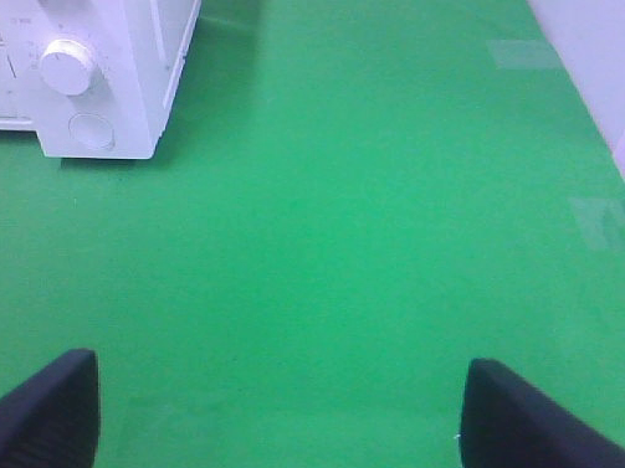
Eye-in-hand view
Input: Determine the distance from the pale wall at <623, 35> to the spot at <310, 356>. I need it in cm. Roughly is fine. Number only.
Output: 39
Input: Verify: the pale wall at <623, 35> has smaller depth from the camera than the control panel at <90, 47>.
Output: nope
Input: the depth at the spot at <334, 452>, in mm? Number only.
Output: 366
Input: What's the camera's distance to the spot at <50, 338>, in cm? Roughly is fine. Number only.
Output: 41
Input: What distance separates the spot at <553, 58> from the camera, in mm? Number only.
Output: 657
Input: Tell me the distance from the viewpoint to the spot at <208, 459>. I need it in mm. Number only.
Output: 360
